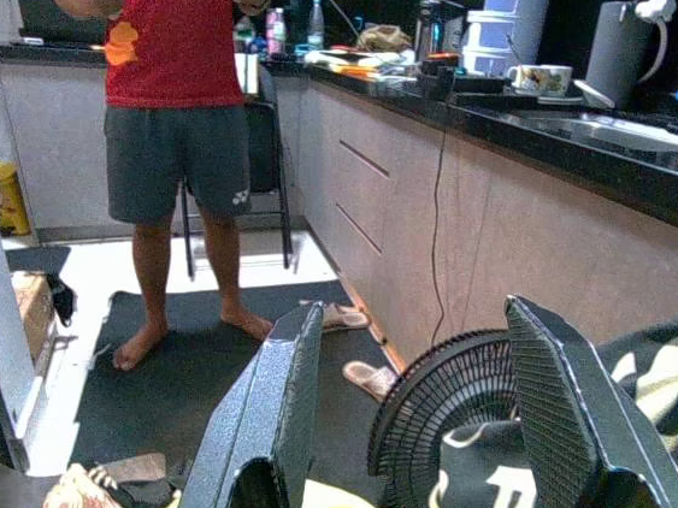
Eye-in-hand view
Out of the black fan at (446, 417) and the spot at (452, 306), which one is the farther away? Use a full sentence.
=> Of the black fan at (446, 417) and the spot at (452, 306), the more remote from the camera is the spot at (452, 306).
Tell me the depth offset from the spot at (482, 406) to the spot at (94, 1). Use a full sentence.
=> Taking the spot at (482, 406) as the reference, the spot at (94, 1) is farther away by 36.2 cm.
Tell me which of the spot at (513, 184) and the spot at (396, 173) is more distant from the lens. Use a full sentence.
=> Between the spot at (513, 184) and the spot at (396, 173), the more distant from the lens is the spot at (396, 173).
Let me know the depth of the spot at (424, 397). Use a full sentence.
=> The z-distance from the camera to the spot at (424, 397) is 61.6 cm.
So how far away from us is the spot at (110, 343) in this picture? Use a full sentence.
=> Along the camera's viewing axis, the spot at (110, 343) is 147.2 cm out.
